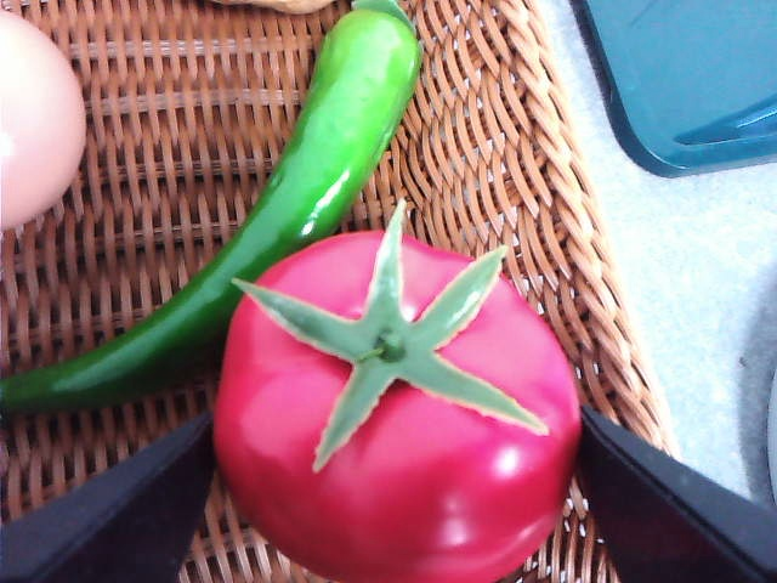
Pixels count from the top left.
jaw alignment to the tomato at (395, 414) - Left: 1mm / up: 16mm.
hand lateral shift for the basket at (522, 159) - Right: 34mm.
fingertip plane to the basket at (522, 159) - 52mm.
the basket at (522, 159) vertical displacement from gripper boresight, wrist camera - Up: 52mm.
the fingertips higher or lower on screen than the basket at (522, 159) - Lower.
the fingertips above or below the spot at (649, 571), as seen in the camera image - Above.
